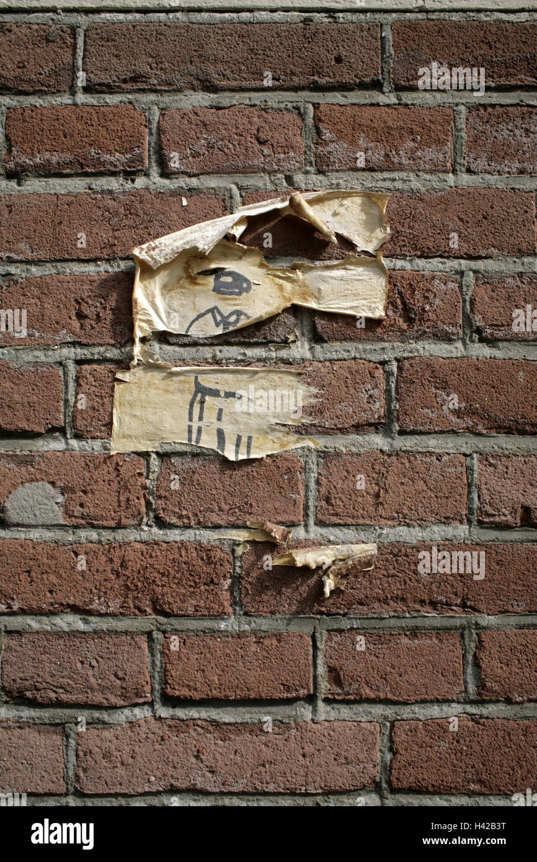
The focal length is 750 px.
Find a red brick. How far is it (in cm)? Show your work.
Pixel: (227, 757)
Endpoints: (77, 759), (377, 754)
Apparent span = √((377 - 77)² + (759 - 754)²) = 300 px
True span ≈ 20.7 cm
Depth = focal length · true span / apparent span = 750 · 20.7 / 300 = 51.8 cm
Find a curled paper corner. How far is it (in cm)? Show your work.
Pixel: (332, 562)
Endpoints: (272, 562), (374, 561)
Apparent span = √((374 - 272)² + (562 - 561)²) = 102 px
True span ≈ 7.1 cm
Depth = focal length · true span / apparent span = 750 · 7.1 / 102 = 52.2 cm
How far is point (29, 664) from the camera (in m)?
0.53
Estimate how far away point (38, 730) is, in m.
0.52
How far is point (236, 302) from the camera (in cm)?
53.4
